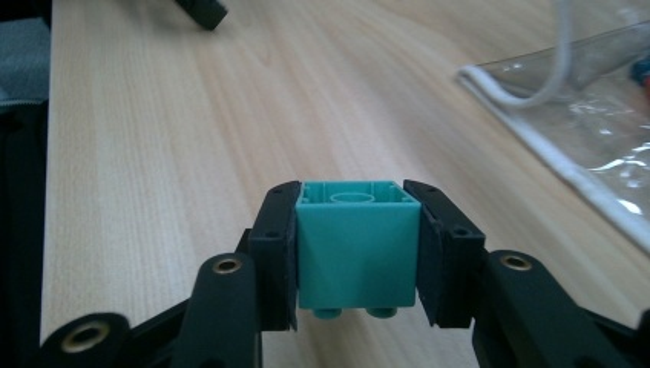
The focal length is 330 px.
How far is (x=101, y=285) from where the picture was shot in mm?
129

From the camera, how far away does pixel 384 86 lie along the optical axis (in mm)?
207

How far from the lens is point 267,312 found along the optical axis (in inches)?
2.83

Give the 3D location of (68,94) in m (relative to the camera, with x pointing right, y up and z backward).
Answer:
(-0.147, 0.052, -0.190)

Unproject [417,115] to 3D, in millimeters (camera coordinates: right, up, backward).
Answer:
(54, 40, -193)

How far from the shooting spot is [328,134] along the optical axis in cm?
18.1

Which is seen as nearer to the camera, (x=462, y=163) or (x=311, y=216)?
(x=311, y=216)

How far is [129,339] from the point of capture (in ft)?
0.177

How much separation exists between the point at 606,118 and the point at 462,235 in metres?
0.195

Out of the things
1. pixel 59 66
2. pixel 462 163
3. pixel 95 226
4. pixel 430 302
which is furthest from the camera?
pixel 59 66

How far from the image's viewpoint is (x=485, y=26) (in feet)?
0.835

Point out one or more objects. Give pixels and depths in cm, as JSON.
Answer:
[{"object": "block", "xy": [356, 249], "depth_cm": 8.2}]

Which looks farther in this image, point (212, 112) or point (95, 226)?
point (212, 112)

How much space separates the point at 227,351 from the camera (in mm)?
47

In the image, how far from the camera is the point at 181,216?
0.486ft

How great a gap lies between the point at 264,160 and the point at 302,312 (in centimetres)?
7.7

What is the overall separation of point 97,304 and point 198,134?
9.1cm

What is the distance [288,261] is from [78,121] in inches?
6.72
